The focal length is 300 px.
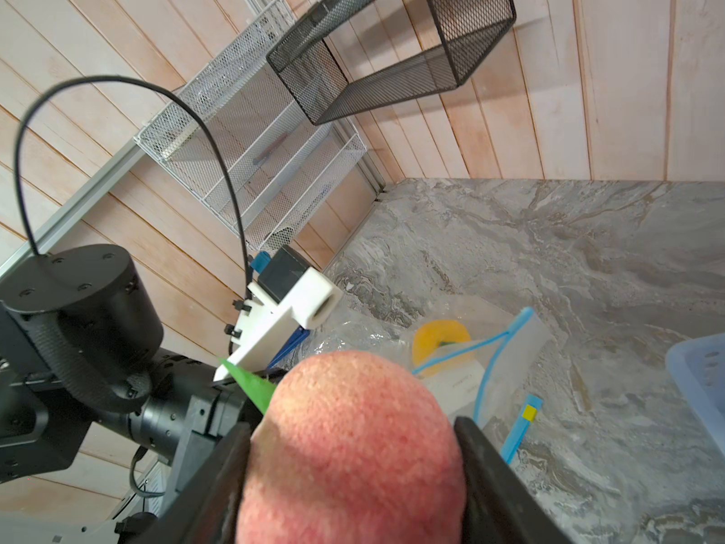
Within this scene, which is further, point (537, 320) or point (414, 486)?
point (537, 320)

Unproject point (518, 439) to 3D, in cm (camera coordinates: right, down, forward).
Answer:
(16.5, 16.6, 33.7)

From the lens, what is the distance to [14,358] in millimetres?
150

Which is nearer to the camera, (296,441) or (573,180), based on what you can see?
(296,441)

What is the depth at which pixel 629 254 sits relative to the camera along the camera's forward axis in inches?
15.07

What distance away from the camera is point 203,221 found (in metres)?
0.639

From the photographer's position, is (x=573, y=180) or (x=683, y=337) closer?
(x=683, y=337)

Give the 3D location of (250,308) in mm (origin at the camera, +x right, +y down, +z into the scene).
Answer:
(-76, 23, 199)

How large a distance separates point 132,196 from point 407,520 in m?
0.694

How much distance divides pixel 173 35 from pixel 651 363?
32.82 inches

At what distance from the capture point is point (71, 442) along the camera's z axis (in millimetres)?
176

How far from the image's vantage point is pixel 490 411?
0.367 meters

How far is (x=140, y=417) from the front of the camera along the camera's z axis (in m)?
0.173

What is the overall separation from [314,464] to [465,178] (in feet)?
2.131

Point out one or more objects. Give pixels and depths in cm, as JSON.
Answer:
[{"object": "orange-yellow fruit", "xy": [442, 337], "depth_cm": 45.8}, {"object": "yellow slider", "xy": [529, 414], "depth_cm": 34.3}]

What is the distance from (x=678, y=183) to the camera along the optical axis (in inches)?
15.75

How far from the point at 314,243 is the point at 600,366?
60.9cm

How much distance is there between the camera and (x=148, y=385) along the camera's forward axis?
173 millimetres
